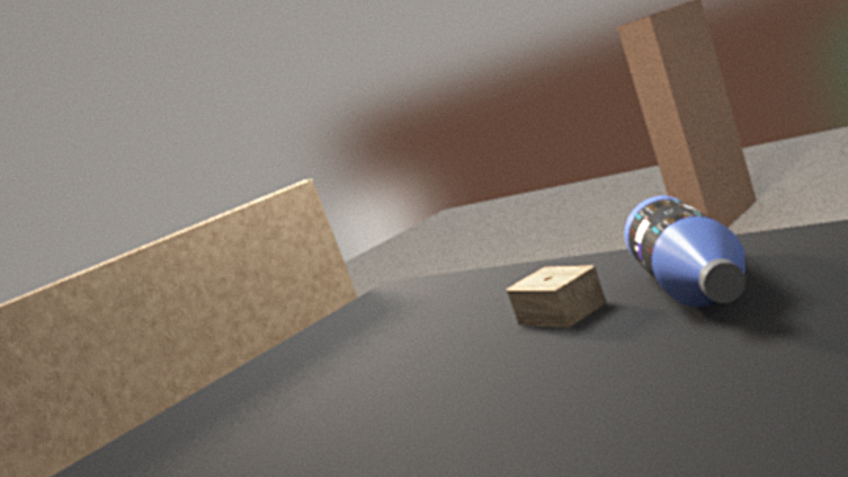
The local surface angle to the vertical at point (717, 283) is 0°.
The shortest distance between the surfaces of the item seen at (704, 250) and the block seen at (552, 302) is 4 centimetres.
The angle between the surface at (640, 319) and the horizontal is 0°.
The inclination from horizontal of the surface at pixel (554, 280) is 0°.
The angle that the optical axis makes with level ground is 10°.
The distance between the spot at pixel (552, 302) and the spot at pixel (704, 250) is 16 centimetres.
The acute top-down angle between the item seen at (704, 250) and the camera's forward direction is 6°.
